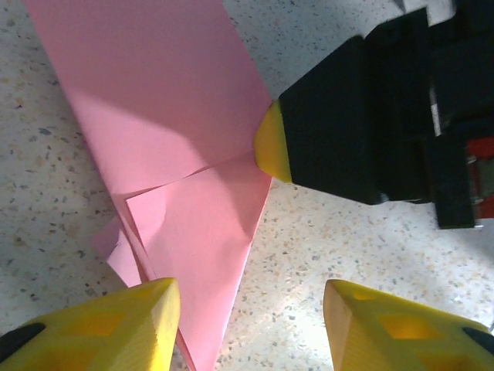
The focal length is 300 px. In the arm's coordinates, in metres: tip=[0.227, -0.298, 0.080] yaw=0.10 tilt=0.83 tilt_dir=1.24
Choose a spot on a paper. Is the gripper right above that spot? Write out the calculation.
Paper: pixel (162, 84)
Going straight down, the gripper lands at: (196, 283)
Error right in the image ≈ -0.026 m
Error up in the image ≈ 0.107 m
Image right, in the arm's axes = (cos(yaw), sin(yaw)) = (cos(0.10), sin(0.10)) = (0.995, 0.100)
Image up, in the arm's axes = (-sin(yaw), cos(yaw)) = (-0.100, 0.995)
Move = error right × image right + error up × image up = -0.026 × (0.995, 0.100) + 0.107 × (-0.100, 0.995) = (-0.037, 0.104) m
Target = tip + move = (0.227, -0.298) + (-0.037, 0.104) = (0.190, -0.194) m
Length of the move = √((-0.037)² + 0.104²) = 0.110 m
Lined up (within 0.02 m)? 0.110 ≥ 0.02, so no
